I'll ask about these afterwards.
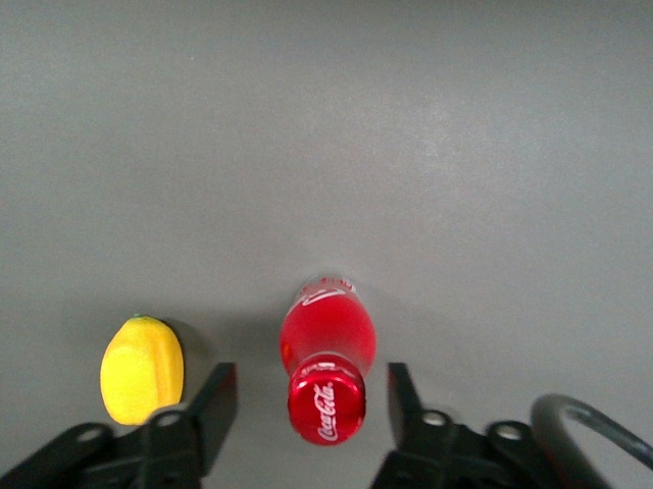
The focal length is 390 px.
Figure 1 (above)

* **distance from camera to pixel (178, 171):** 30.0 cm
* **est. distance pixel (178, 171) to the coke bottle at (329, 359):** 23.0 cm
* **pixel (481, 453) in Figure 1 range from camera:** 9.7 cm
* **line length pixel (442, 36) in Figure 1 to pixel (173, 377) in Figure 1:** 32.4 cm
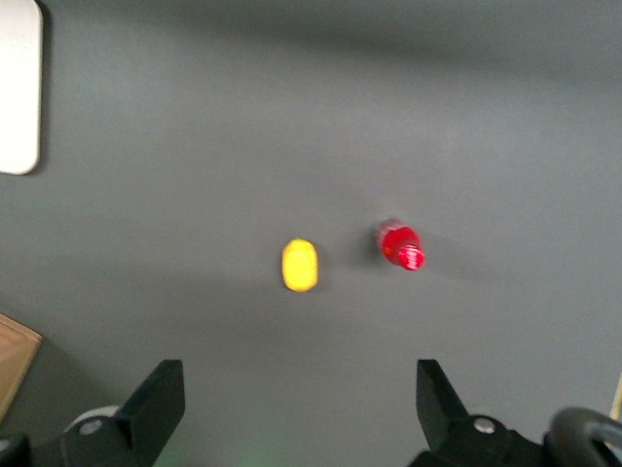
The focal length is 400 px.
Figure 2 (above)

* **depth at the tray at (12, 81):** 60.3 cm
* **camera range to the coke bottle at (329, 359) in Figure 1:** 12.4 cm
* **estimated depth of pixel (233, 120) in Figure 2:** 59.4 cm
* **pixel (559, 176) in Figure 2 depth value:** 57.9 cm
